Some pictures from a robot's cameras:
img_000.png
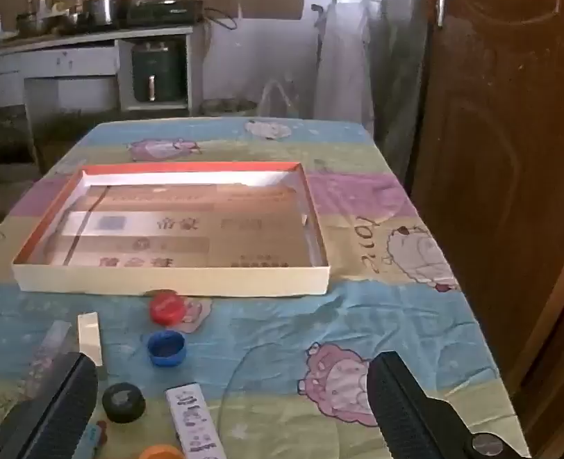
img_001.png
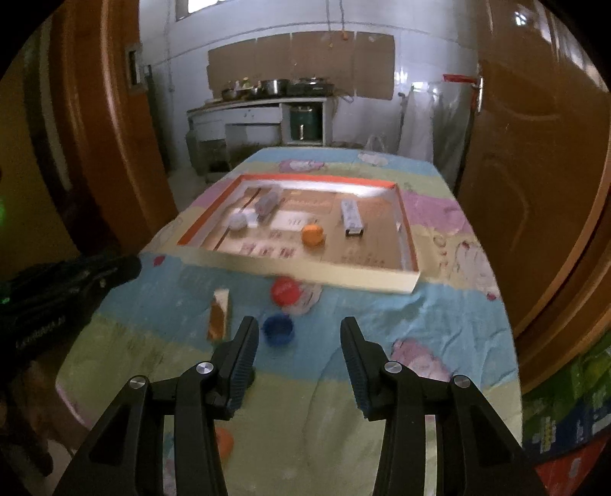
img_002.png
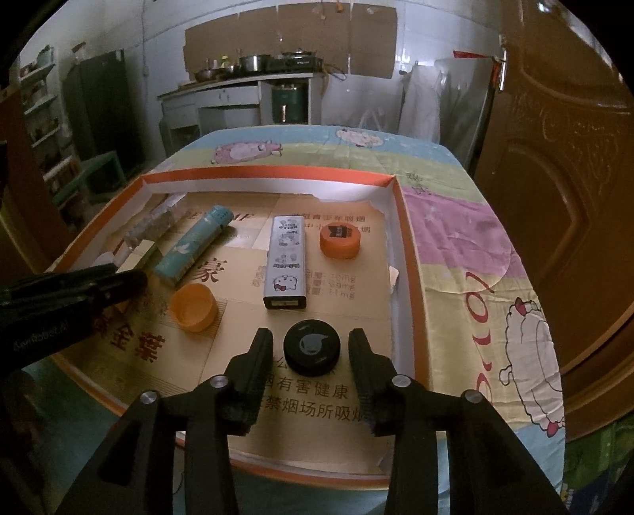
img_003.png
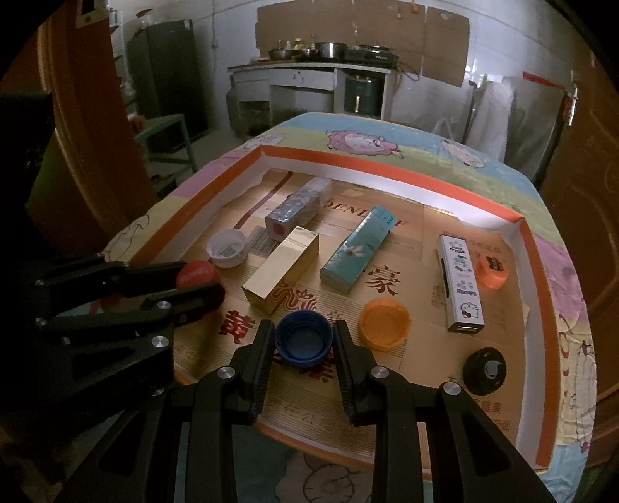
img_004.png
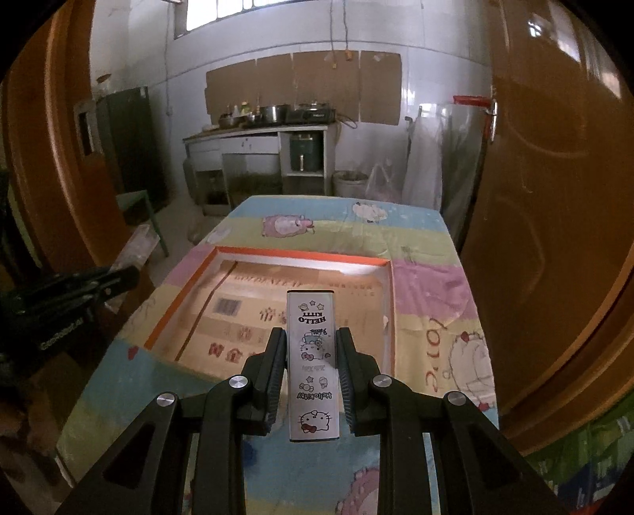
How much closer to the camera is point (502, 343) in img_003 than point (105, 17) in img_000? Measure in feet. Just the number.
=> 5.1
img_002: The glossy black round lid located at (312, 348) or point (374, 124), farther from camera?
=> point (374, 124)
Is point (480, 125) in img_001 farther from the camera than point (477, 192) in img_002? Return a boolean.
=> true
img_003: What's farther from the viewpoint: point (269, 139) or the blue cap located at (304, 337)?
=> point (269, 139)
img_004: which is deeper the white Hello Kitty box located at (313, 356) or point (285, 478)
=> point (285, 478)
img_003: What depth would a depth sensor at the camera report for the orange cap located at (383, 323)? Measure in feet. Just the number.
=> 0.4
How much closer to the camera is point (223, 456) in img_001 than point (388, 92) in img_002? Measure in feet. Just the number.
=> 4.3
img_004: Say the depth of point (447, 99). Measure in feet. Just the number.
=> 4.6
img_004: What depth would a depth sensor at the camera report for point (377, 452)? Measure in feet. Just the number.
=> 0.6
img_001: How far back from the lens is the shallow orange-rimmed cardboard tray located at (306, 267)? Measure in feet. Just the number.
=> 0.8
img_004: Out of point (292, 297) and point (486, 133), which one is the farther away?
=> point (486, 133)
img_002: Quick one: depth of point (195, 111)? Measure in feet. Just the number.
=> 4.4
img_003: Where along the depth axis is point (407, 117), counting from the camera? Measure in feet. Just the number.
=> 4.9
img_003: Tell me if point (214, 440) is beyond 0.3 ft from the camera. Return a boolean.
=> false
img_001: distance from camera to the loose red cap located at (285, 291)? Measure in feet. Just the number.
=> 0.8
